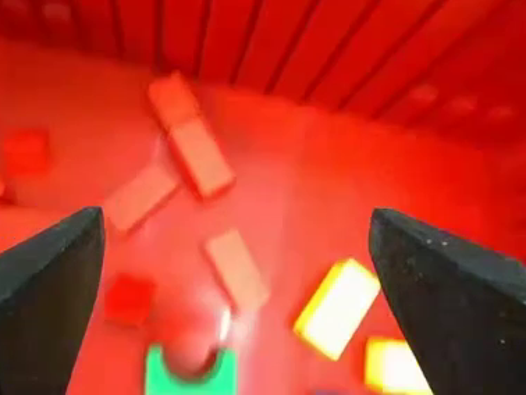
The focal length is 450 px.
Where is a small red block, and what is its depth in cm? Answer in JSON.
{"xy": [132, 289], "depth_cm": 32.4}
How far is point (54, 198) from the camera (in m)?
0.361
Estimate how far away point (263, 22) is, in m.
0.296
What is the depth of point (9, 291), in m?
0.065
